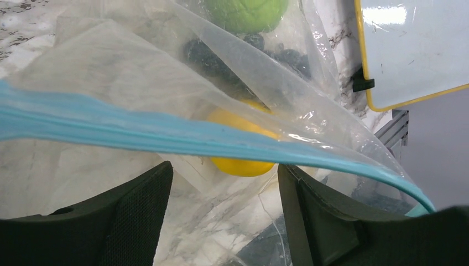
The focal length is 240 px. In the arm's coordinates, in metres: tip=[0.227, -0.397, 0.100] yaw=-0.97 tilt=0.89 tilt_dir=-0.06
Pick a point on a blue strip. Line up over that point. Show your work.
Blue strip: at (166, 133)
Going straight down, the gripper lands at: (169, 140)
Error right in the image ~ -0.004 m
Error up in the image ~ 0.008 m
Image right, in the arm's axes = (cos(yaw), sin(yaw)) = (cos(-0.97), sin(-0.97)) = (0.565, -0.825)
Image up, in the arm's axes = (-sin(yaw), cos(yaw)) = (0.825, 0.565)
Move = error right * image right + error up * image up = -0.004 * (0.565, -0.825) + 0.008 * (0.825, 0.565) = (0.004, 0.008) m
New position = tip + move = (0.227, -0.397) + (0.004, 0.008) = (0.231, -0.389) m
Length of the move = sqrt(0.004**2 + 0.008**2) = 0.009 m
Lined up already (within 0.02 m)? 0.009 < 0.02, so yes
